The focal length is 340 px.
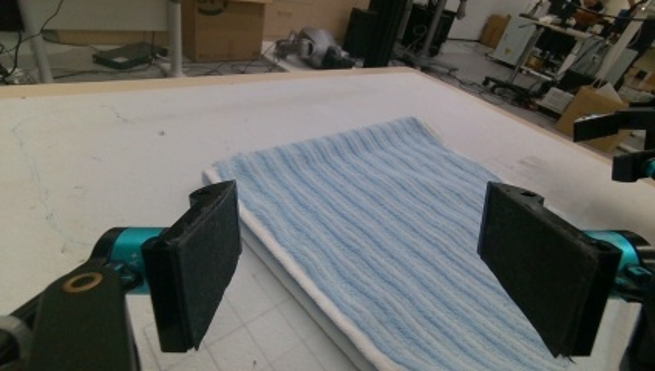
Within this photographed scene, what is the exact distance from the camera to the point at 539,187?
1.212 ft

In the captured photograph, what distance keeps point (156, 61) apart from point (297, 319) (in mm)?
2298

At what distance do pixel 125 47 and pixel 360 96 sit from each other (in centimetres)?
218.1

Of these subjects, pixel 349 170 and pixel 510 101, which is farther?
pixel 510 101

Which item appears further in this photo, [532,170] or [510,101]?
[510,101]

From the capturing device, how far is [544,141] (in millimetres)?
500

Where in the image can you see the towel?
(386, 224)

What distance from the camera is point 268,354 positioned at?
157 mm

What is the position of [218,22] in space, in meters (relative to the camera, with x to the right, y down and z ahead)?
(-0.713, -1.065, 2.179)

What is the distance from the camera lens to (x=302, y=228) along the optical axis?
0.230 meters

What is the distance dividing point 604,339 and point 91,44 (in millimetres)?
2600

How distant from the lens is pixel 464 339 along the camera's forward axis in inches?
7.36

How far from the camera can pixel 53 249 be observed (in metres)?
0.177

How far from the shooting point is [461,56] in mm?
4016

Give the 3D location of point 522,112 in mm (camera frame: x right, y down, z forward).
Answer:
(1735, -653, 2965)

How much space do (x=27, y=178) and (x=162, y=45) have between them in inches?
90.58

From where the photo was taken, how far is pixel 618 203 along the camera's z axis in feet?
1.251

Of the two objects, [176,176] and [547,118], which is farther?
[547,118]
